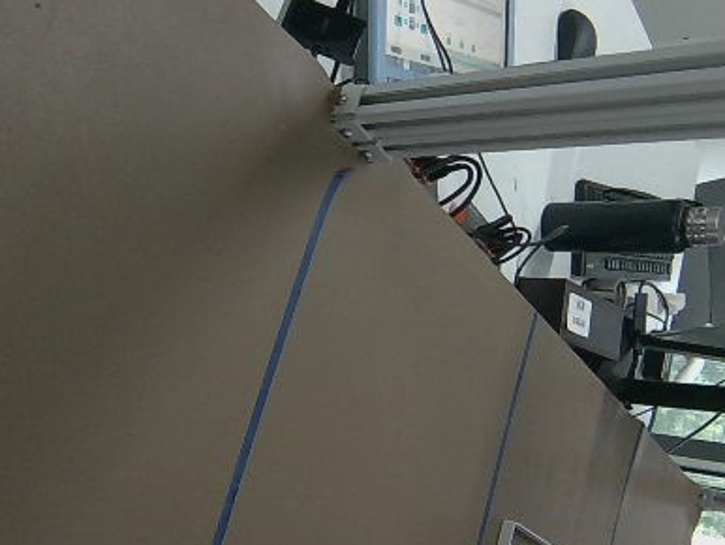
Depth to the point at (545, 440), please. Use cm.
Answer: 104.7 cm
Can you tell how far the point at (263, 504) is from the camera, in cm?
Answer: 63.3 cm
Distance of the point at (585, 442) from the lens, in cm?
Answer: 114.8 cm
